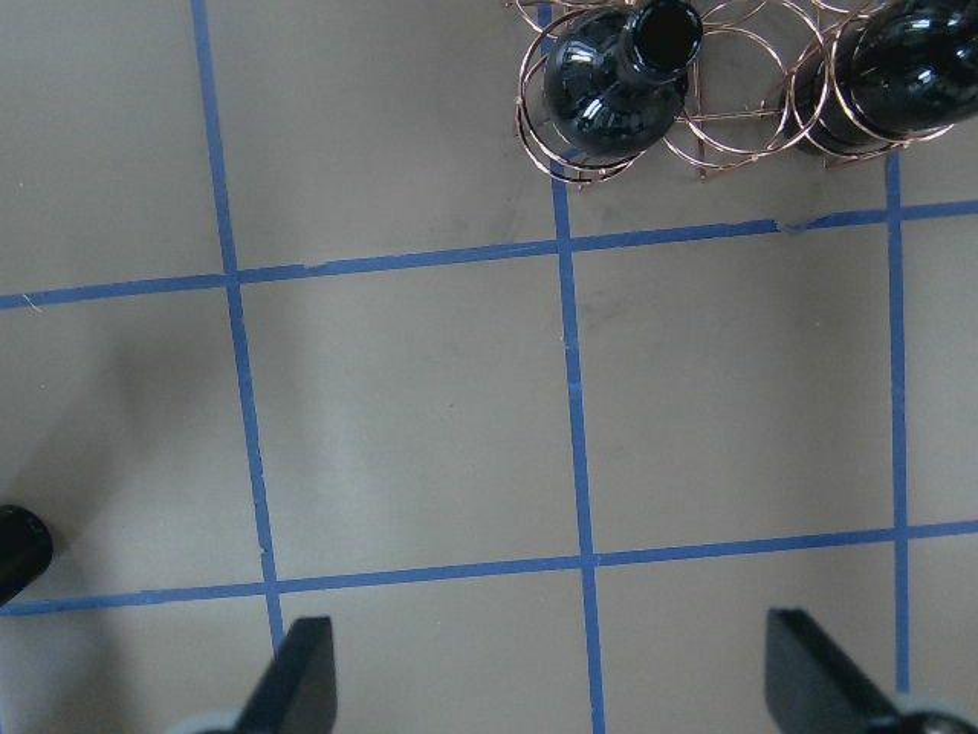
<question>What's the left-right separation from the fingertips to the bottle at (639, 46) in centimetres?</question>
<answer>4.1 to the right</answer>
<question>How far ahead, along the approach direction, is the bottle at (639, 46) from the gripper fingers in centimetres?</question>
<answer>11.3</answer>
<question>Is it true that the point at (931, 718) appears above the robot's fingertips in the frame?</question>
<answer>no</answer>
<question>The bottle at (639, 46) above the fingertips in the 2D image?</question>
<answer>yes</answer>
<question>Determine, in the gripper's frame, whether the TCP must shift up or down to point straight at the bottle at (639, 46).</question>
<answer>up</answer>
